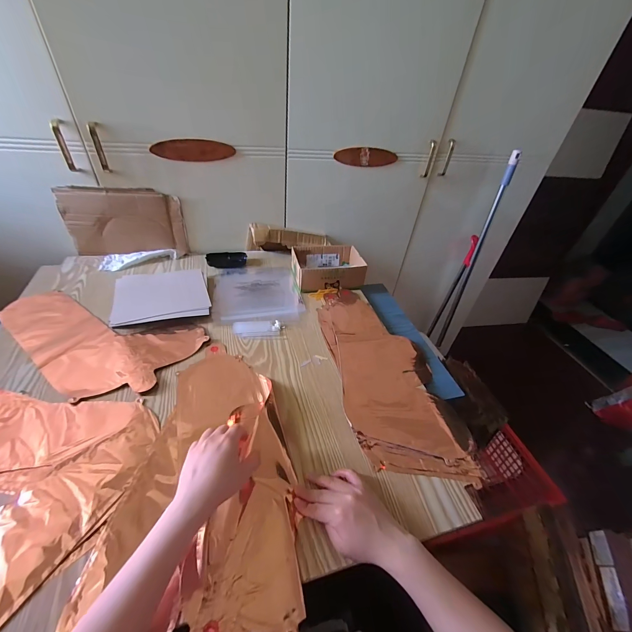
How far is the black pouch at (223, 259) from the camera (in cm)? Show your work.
Edges: (206, 261), (247, 260)
Actual size ≈ 12.0 cm
Size in the image = √((247 - 206)² + (261 - 260)²) = 41 px
Focal length ≈ 300 px
Depth = focal length × actual size / size in the image = 300 × 12.0 / 41 = 87.8 cm
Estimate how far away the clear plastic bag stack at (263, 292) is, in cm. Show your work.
Edges: (210, 297), (300, 294)
Actual size ≈ 23.4 cm
Size in the image = √((300 - 210)² + (297 - 294)²) = 90 px
Depth = focal length × actual size / size in the image = 300 × 23.4 / 90 = 78.0 cm
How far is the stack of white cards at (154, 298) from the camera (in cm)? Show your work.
Edges: (108, 318), (211, 304)
Actual size ≈ 23.9 cm
Size in the image = √((211 - 108)² + (318 - 304)²) = 104 px
Depth = focal length × actual size / size in the image = 300 × 23.9 / 104 = 68.9 cm
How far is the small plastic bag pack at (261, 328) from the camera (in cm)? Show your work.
Edges: (232, 330), (284, 327)
Actual size ≈ 11.5 cm
Size in the image = √((284 - 232)² + (330 - 327)²) = 52 px
Depth = focal length × actual size / size in the image = 300 × 11.5 / 52 = 66.3 cm
